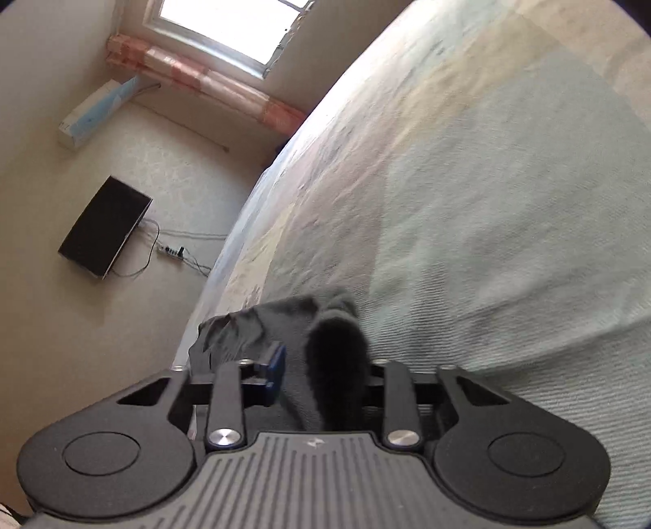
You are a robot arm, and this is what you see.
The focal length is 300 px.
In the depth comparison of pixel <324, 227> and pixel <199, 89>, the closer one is pixel <324, 227>.
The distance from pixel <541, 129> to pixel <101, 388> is 225.0 centimetres.
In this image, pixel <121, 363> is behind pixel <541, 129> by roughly 156.9 centimetres.
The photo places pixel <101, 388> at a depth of 154.6 centimetres.
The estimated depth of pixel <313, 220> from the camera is 33.7 centimetres.
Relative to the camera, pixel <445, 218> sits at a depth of 14.5 centimetres.
